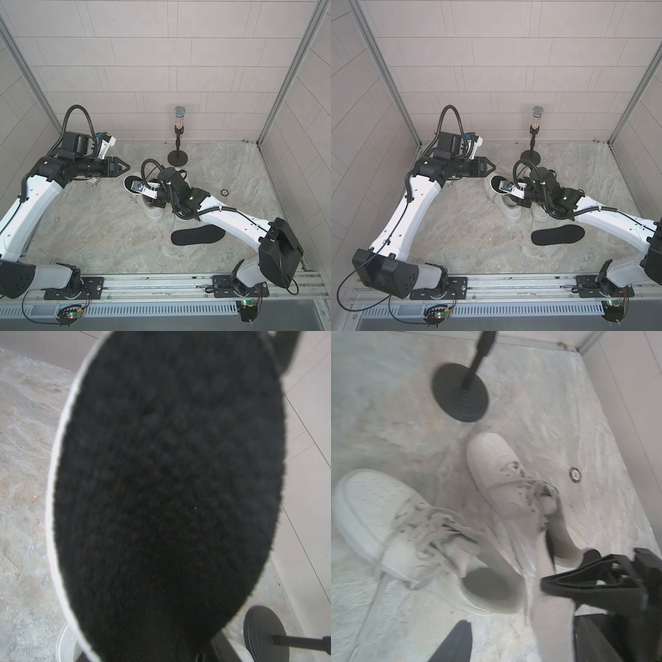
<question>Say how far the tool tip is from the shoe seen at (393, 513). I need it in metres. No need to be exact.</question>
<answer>It's 0.25 m.</answer>
